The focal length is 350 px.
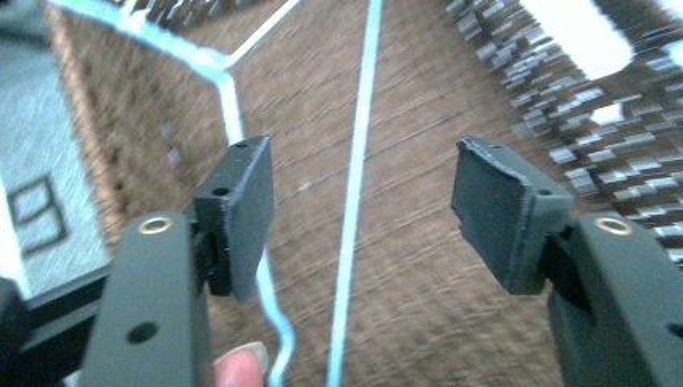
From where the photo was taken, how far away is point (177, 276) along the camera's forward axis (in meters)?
0.061

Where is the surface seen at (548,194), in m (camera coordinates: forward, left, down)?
(0.078, -0.046, 0.000)

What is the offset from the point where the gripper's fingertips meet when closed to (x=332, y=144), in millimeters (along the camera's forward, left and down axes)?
(148, 11, -31)

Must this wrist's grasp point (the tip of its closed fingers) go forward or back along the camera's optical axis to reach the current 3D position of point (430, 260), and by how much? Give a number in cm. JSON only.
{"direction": "forward", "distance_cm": 12.3}

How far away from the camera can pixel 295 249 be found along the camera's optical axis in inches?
9.10

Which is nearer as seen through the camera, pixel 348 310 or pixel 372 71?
pixel 348 310

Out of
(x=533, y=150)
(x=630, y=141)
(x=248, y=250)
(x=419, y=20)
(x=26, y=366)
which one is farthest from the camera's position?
(x=419, y=20)

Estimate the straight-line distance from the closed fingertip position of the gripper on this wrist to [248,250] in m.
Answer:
0.039

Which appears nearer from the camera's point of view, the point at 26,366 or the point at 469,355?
the point at 26,366

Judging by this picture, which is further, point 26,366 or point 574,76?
point 574,76

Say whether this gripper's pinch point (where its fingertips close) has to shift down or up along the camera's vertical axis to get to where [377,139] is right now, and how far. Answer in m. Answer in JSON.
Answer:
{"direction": "up", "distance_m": 0.035}

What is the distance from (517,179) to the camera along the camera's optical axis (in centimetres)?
8.2

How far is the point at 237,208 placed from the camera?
0.082 metres

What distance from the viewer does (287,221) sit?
0.778 feet

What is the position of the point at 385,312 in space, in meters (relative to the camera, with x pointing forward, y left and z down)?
(0.220, -0.028, 0.074)

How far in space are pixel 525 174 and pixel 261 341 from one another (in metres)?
0.184

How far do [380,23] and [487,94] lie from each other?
0.105m

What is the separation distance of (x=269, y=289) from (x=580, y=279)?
0.607 feet

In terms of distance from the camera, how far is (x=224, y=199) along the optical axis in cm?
7.7

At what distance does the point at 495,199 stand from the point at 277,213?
0.170 metres

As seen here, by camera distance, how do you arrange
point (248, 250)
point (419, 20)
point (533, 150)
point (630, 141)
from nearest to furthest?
point (248, 250) < point (630, 141) < point (533, 150) < point (419, 20)

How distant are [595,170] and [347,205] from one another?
0.166 m

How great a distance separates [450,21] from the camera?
0.954 feet

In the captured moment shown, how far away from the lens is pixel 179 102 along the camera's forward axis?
26.3 cm

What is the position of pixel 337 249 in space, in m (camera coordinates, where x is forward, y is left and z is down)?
(0.232, 0.003, 0.037)

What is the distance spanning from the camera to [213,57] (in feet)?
0.910

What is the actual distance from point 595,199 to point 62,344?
0.287 m
